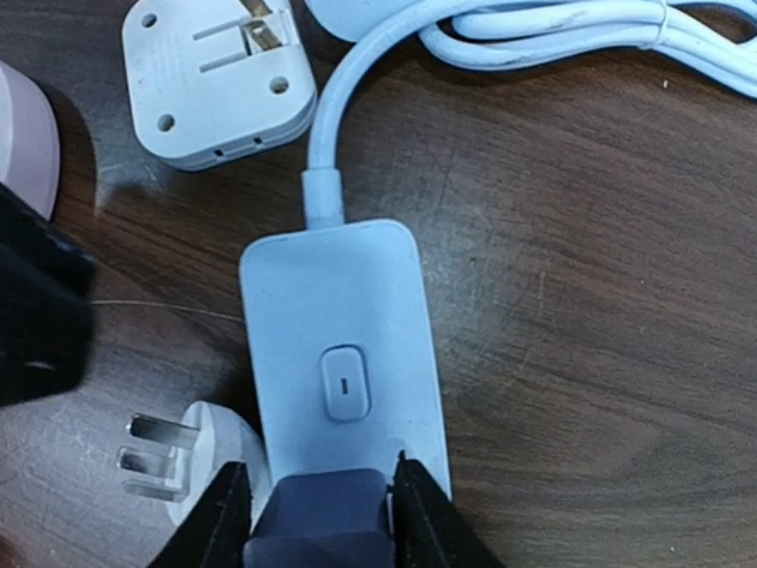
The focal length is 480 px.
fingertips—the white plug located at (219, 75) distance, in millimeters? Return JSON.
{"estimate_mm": 114}
